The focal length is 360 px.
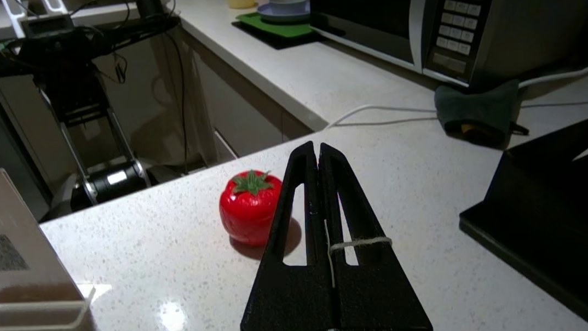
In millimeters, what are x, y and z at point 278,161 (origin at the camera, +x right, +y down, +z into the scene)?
(-21, -4, 494)

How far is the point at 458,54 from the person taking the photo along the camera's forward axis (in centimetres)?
59.0

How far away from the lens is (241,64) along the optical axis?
2.768 feet

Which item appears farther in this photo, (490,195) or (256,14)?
(256,14)

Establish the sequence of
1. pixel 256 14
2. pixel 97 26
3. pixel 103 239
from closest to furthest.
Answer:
1. pixel 103 239
2. pixel 256 14
3. pixel 97 26

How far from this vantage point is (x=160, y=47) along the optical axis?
1.50 metres

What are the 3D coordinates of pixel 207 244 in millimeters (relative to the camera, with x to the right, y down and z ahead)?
(-92, 85, 382)

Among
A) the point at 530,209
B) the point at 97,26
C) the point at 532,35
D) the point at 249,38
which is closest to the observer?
the point at 530,209

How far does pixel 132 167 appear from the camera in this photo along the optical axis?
44.38 inches

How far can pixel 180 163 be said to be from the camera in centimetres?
182.4

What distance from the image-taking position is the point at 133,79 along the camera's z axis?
59.43 inches

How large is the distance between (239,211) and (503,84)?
487mm

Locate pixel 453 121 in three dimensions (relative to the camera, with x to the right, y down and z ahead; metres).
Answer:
(0.234, -0.064, 0.531)

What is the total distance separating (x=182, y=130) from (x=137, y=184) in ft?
2.19

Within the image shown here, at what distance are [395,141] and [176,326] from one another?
1.243 feet

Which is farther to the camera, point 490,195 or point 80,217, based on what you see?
point 80,217

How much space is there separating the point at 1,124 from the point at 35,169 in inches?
8.89

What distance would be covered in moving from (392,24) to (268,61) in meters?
0.28

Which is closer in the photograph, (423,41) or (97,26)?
(423,41)

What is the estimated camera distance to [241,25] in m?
1.07

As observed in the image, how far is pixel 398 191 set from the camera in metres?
0.44

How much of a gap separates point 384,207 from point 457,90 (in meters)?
0.31

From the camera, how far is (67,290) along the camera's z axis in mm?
309
